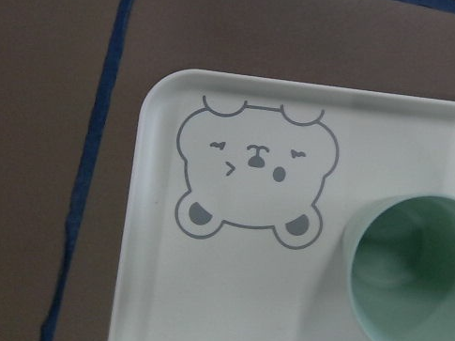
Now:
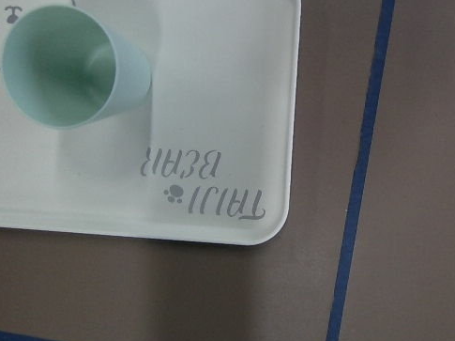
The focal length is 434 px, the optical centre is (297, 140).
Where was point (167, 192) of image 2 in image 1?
out of view
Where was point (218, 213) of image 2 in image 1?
out of view
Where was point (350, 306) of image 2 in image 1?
out of view
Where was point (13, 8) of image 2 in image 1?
[258, 148]
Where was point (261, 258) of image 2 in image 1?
out of view
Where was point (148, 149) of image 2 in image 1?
hidden
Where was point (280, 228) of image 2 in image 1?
out of view
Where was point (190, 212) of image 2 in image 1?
out of view
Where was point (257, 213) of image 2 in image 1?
out of view
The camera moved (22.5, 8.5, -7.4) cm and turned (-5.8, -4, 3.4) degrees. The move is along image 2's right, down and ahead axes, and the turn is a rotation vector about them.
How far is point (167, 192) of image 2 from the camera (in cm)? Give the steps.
In image 1: out of view, so can't triangulate
Estimated depth ≈ 35.9 cm
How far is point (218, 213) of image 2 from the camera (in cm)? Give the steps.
In image 1: out of view, so can't triangulate
Estimated depth ≈ 35.8 cm
